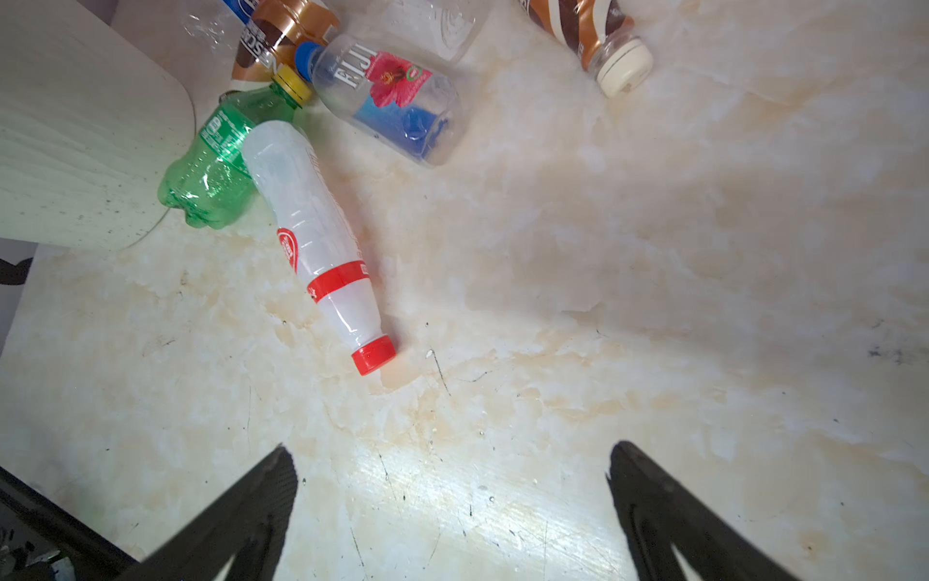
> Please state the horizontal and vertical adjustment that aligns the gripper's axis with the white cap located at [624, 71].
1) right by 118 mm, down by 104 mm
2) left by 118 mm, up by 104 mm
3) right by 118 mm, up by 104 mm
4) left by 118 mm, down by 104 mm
3)
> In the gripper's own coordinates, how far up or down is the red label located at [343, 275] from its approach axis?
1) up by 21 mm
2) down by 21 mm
2)
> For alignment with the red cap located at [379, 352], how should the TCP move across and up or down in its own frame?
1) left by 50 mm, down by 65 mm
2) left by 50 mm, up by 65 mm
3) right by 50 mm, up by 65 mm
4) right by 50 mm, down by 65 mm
1)
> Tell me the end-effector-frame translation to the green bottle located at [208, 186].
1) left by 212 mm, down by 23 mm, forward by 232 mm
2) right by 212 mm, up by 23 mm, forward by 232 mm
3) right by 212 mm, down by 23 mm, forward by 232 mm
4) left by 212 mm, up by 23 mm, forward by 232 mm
4)
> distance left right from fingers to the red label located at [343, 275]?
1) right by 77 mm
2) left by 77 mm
2)
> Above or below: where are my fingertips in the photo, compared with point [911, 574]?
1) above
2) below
1)
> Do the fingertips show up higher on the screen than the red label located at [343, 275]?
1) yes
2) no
2)
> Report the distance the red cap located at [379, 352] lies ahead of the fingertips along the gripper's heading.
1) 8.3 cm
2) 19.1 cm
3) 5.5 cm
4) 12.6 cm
4)
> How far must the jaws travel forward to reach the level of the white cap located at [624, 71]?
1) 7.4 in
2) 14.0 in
1)
